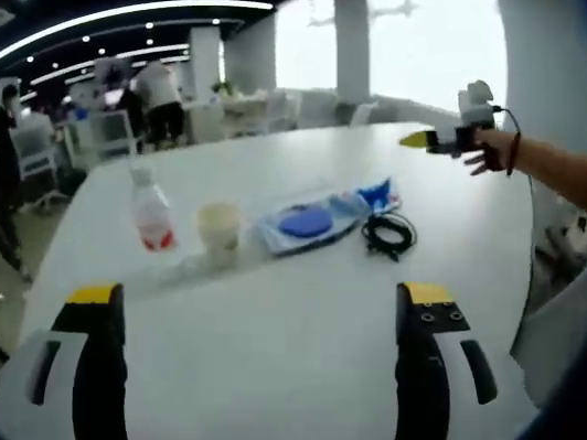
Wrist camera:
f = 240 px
Question: If every pixel's x is replaced by image width minus x, does the blue disc then sit to the left or right of the bottle at pixel (150, 204)?
Answer: Left

Question: For a person standing where the camera is and facing the same way, which hand, left or right, is nearer to the bottle at pixel (150, 204)?
Answer: Left

Question: When rendering a z-buffer whose values increase with distance from the camera, which has the larger value, the blue disc or the bottle at pixel (150, 204)?
Answer: The blue disc

